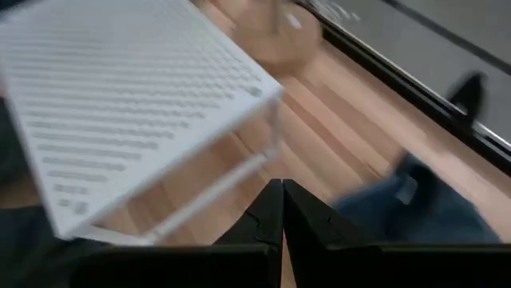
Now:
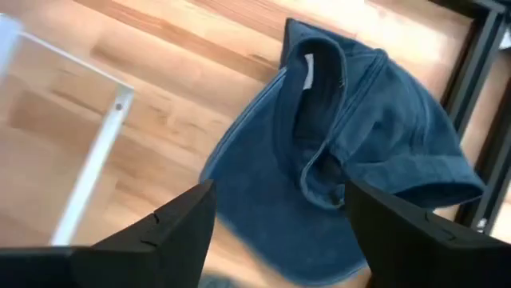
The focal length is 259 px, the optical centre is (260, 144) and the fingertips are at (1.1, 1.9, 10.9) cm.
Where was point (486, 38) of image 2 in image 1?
out of view
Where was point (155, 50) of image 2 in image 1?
[305, 133]
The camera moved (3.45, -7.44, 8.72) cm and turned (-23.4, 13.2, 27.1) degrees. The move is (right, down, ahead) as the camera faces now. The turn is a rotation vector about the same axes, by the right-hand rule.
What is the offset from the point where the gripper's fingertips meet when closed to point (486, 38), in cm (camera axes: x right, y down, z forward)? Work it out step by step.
Match in image 1: out of view, so can't triangulate
Estimated depth ~ 22.9 cm
Right of the camera ~ 20.3 cm
Down from the camera ~ -9.4 cm
Offset = (right, down, depth) - fingertips = (20.3, -9.4, 22.9) - (1.1, 1.9, 10.9) = (19.2, -11.3, 12.0) cm
Between the fingers? no
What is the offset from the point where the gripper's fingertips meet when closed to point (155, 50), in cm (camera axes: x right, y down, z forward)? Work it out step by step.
Match in image 1: (305, 133)
Lens distortion: small
Without the rotation = (305, 133) rotated by (23.4, -13.2, -27.1) degrees = (210, 15)
Shift in x = 210 - 155 = 55 px
Pixels from centre = 210 - 260 = -50 px
Depth = (focal length * move right - pixels from centre * move ahead) / shift = (259 * 3.45 - (-50) * 8.72) / 55 = (893.55 - (-436)) / 55 = 1329.55 / 55 = 24.2 cm
Right of the camera = (x - centre x) * depth / focal length = (155 - 260) * 24.2 / 259 = -9.8 cm
Down from the camera = (y - centre y) * depth / focal length = (50 - 144) * 24.2 / 259 = -8.8 cm
Offset = (right, down, depth) - fingertips = (-9.8, -8.8, 24.2) - (1.1, 1.9, 10.9) = (-10.9, -10.7, 13.3) cm
Between the fingers? no
